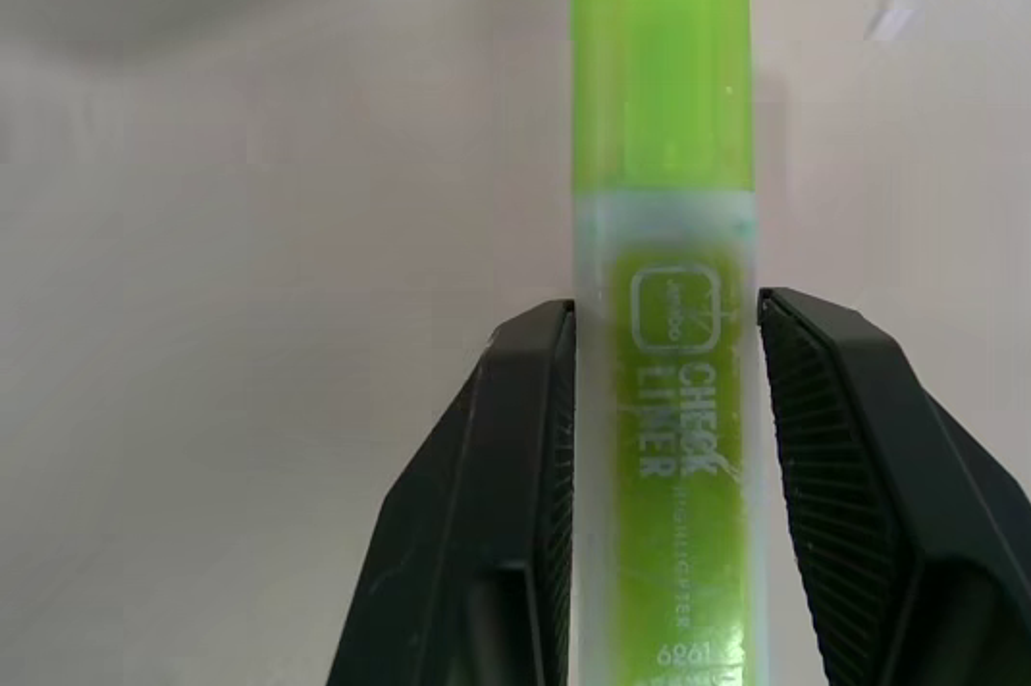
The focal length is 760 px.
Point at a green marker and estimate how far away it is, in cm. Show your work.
Position in the image: (665, 482)
Edge pixels: (579, 338), (755, 333)
Size in pixels = sqrt((755 - 579)^2 + (338 - 333)^2) = 176 px
Physical size ≈ 2.1 cm
Distance = focal length * physical size / size in pixels = 760 * 2.1 / 176 = 9.1 cm
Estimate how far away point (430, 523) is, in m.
0.061
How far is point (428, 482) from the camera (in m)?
0.064
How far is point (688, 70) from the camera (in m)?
0.093
